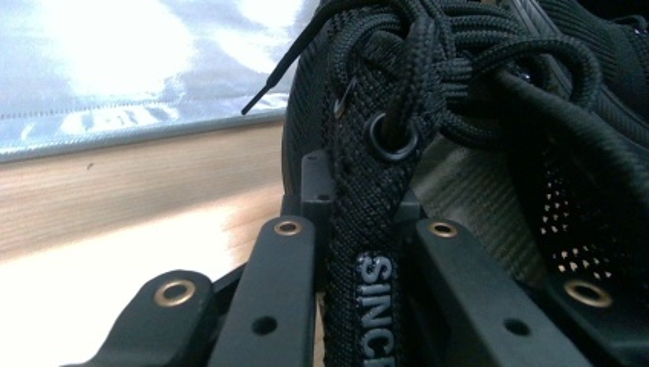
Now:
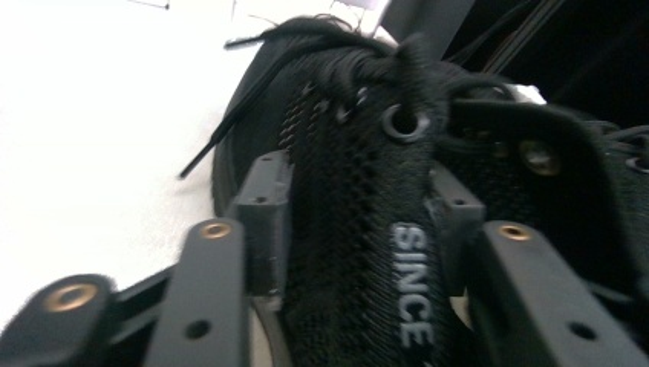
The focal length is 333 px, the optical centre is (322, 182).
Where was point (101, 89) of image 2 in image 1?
out of view
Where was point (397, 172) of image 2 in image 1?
moved
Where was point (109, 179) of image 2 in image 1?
out of view
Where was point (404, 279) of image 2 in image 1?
moved
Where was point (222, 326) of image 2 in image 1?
on the gripper
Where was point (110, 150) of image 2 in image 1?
out of view
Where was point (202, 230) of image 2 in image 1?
on the gripper
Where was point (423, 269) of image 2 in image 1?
moved
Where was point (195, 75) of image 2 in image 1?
out of view
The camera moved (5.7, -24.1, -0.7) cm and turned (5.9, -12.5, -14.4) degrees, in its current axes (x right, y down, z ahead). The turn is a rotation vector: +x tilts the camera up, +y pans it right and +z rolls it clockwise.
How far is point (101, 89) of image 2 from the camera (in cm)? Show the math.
Match in image 1: out of view, so can't triangulate
Estimated depth ≈ 39.3 cm
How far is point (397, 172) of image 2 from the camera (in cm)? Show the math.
Match in image 1: it moved, so can't triangulate
Estimated depth ≈ 8.5 cm
